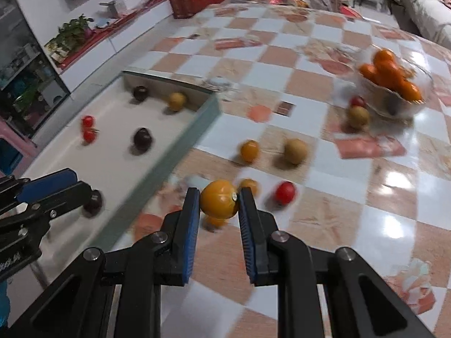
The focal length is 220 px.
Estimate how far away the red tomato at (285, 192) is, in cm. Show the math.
Actual size ≈ 2.3 cm
Edges: (279, 205), (291, 182)
Size in the image = √((291 - 279)² + (205 - 182)²) = 26 px
Depth = focal length × actual size / size in the image = 220 × 2.3 / 26 = 19.5 cm
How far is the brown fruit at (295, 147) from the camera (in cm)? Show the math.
Actual size ≈ 2.7 cm
Edges: (293, 165), (297, 138)
Size in the image = √((297 - 293)² + (165 - 138)²) = 27 px
Depth = focal length × actual size / size in the image = 220 × 2.7 / 27 = 22.0 cm
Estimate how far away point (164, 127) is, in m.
0.290
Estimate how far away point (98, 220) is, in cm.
21.3
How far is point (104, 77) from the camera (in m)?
1.634
